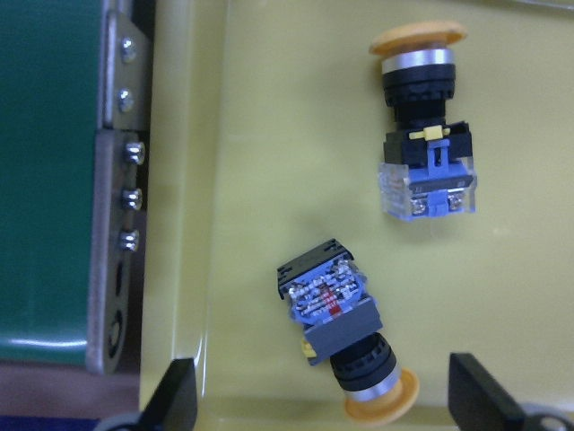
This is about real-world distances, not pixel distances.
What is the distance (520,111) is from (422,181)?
76 millimetres

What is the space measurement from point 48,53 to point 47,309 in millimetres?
76

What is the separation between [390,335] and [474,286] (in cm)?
4.9

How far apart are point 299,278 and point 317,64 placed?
96mm

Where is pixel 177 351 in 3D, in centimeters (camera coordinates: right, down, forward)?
(-4.8, 5.9, 18.0)

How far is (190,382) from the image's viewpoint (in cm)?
14.0

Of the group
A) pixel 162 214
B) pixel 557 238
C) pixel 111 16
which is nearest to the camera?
pixel 111 16

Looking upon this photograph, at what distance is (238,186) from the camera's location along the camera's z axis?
195 mm

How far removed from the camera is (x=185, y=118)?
161 mm

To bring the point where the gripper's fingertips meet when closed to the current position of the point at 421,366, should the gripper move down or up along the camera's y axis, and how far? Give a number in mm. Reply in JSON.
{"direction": "down", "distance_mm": 21}

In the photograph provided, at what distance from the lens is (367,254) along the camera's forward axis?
20.5cm

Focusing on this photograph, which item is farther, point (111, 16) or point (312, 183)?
point (312, 183)

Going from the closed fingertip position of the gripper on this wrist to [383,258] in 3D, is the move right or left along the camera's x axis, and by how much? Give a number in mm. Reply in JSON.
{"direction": "right", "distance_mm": 35}

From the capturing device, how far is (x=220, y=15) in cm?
17.5

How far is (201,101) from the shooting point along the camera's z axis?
17.0 cm

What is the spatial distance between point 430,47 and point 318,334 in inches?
4.89

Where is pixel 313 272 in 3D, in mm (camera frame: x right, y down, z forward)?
(10, 24, 175)

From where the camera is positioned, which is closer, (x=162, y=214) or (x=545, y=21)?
(x=162, y=214)

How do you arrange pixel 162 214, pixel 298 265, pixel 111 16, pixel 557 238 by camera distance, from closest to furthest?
pixel 111 16, pixel 162 214, pixel 298 265, pixel 557 238

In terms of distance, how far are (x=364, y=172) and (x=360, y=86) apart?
1.56 inches

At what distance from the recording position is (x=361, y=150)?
197 millimetres

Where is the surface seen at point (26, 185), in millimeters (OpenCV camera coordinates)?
(-77, -9, 123)

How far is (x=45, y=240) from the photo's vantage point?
4.96 inches

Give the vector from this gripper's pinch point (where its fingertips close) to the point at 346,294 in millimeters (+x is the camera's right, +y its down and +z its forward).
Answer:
(13, -24, 17)

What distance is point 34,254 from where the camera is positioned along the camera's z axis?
0.416ft

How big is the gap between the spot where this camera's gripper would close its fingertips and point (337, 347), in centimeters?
2.4

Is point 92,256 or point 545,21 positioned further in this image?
point 545,21
